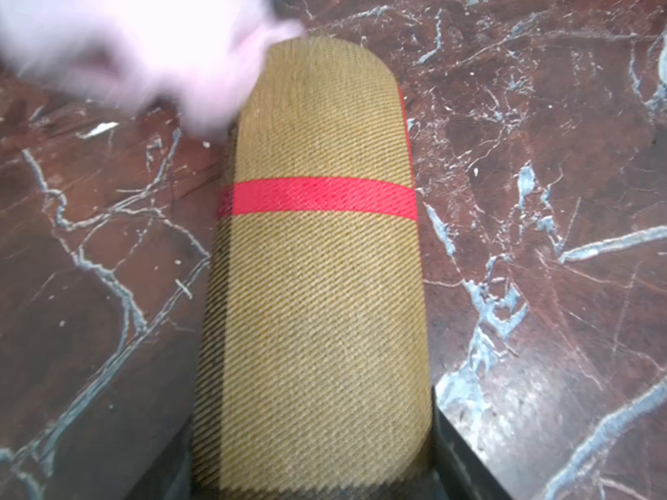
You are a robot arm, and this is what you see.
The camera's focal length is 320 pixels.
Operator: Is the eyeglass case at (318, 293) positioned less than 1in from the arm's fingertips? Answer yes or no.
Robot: No
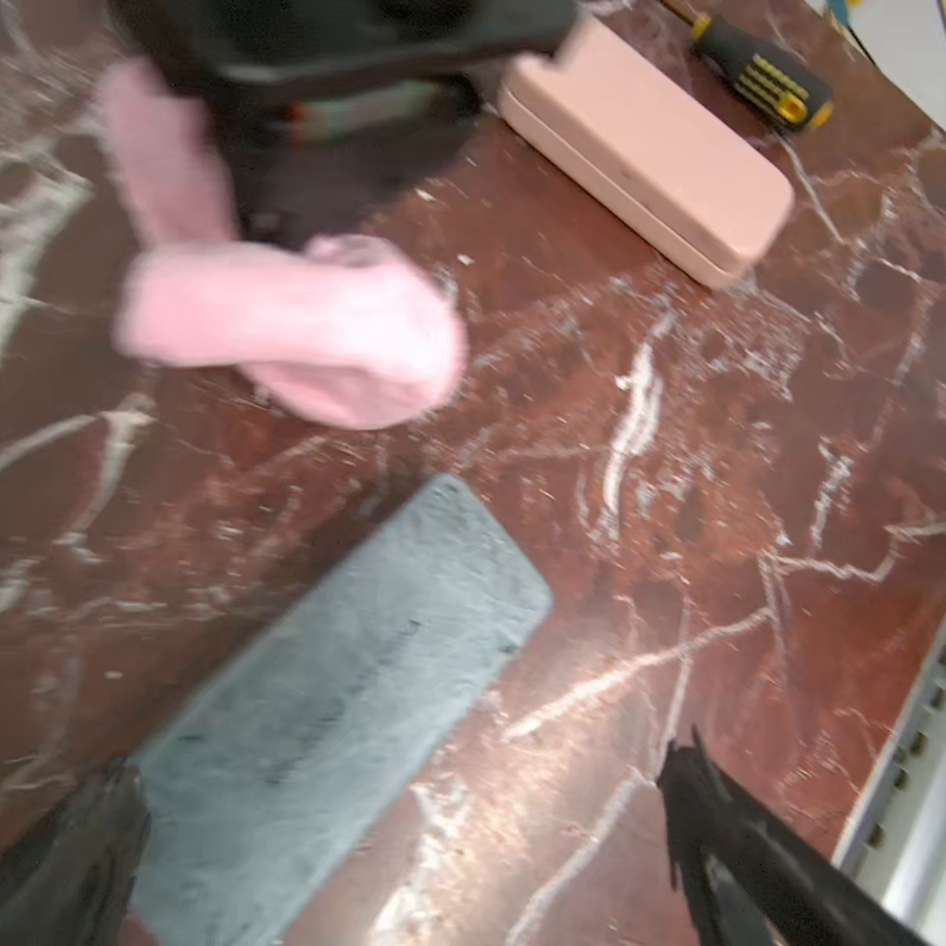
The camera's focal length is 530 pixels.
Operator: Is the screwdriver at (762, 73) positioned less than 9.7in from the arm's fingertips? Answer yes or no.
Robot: No
